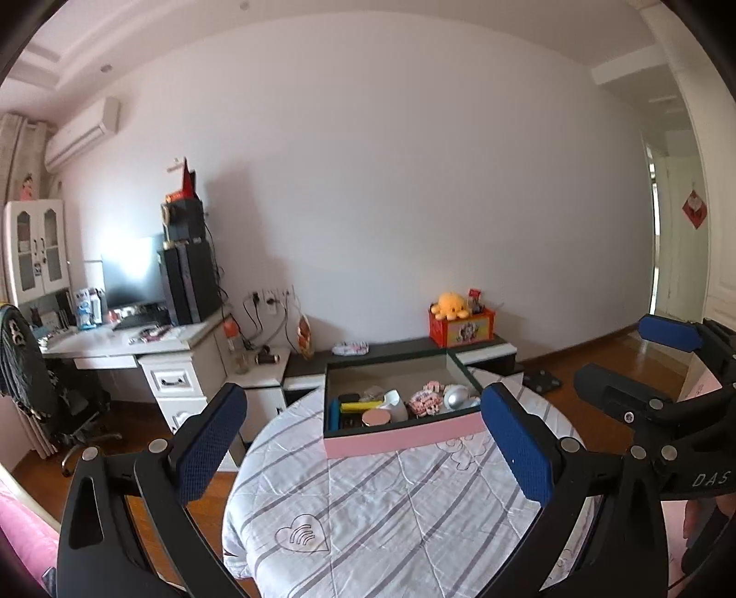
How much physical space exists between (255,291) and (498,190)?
5.012ft

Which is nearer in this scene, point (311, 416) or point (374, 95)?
point (311, 416)

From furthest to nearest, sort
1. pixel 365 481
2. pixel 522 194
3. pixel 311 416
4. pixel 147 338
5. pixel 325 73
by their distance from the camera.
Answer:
pixel 522 194 → pixel 325 73 → pixel 147 338 → pixel 311 416 → pixel 365 481

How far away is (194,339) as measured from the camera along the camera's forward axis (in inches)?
39.23

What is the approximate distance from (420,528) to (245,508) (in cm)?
23.4

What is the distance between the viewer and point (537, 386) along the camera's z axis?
1.516 m

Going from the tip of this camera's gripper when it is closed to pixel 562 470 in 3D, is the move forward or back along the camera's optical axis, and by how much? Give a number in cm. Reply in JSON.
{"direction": "back", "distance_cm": 7.4}

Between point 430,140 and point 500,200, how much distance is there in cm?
55.1

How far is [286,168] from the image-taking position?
4.369 feet

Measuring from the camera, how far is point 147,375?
3.089 feet

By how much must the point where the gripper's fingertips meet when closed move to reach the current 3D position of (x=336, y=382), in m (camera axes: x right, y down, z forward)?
(-0.054, 0.141, 0.476)

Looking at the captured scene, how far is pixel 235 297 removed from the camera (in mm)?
1454

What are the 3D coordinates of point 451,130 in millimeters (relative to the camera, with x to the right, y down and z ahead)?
(525, -1000, 1364)

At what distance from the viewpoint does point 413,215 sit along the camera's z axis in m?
1.459

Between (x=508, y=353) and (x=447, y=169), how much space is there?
3.448ft

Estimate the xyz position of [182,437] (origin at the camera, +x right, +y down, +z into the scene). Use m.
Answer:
(-0.058, 0.043, 0.071)

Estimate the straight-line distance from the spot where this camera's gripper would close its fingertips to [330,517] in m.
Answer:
0.287

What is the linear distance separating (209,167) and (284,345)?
3.599ft

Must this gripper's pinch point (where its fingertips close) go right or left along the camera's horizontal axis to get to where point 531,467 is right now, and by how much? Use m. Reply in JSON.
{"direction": "right", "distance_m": 0.054}

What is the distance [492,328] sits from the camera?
4.676 feet

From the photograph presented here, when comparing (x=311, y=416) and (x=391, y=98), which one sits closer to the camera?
(x=311, y=416)

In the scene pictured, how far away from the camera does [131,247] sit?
116.9 centimetres

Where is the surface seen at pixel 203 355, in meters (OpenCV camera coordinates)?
(-0.665, 0.220, 1.047)

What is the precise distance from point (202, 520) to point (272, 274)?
4.220 ft

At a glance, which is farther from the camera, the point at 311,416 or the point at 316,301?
the point at 316,301

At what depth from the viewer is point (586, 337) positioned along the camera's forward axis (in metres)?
1.807

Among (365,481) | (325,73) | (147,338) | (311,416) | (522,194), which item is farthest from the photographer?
(522,194)
